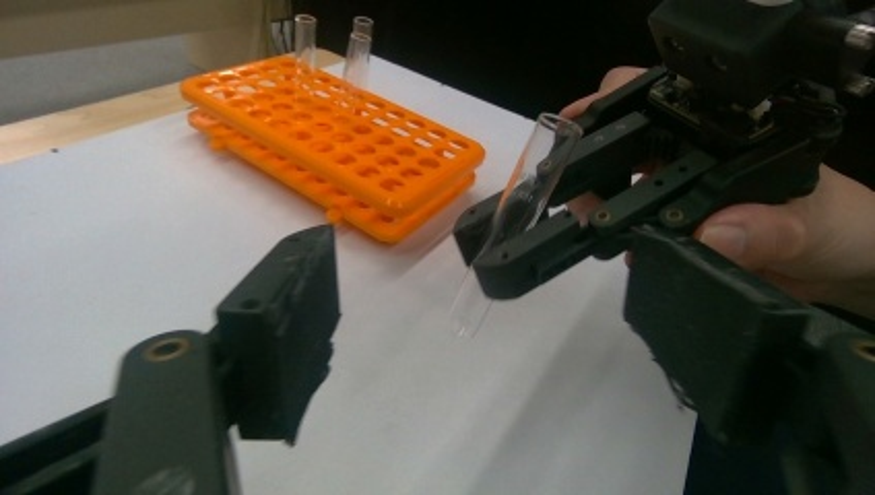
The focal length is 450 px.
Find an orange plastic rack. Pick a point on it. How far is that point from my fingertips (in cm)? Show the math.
Where the fingertips would meet: at (477, 255), depth ≈ 11.2 cm
Orange plastic rack: at (353, 149), depth ≈ 33.9 cm
Ahead = object depth − fingertip depth = 33.9 − 11.2 = 22.7 cm
Right of the fingertips ≈ -7.3 cm
Down from the fingertips ≈ -7.6 cm
Total distance = √(ahead² + right² + down²) = √(22.7² + (-7.3)² + (-7.6)²) = 25.0 cm
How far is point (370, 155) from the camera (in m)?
0.335
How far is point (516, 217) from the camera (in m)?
0.162
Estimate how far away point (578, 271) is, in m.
0.348
